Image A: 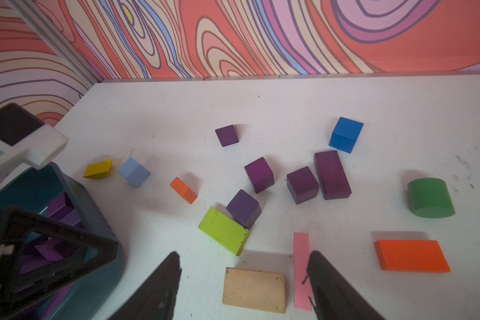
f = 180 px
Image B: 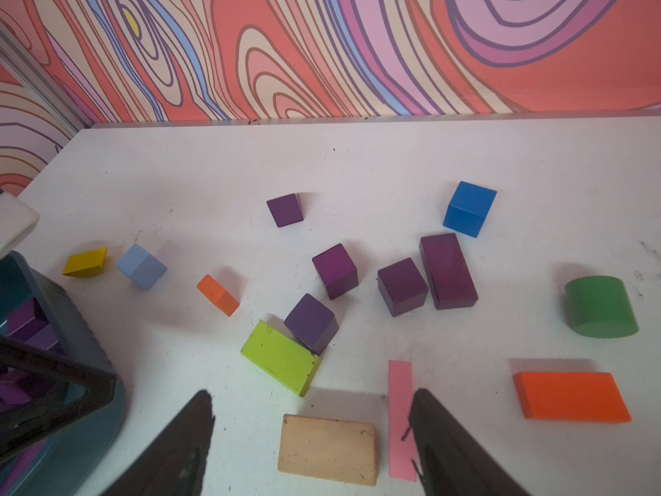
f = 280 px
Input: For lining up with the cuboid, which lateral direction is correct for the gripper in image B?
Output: right
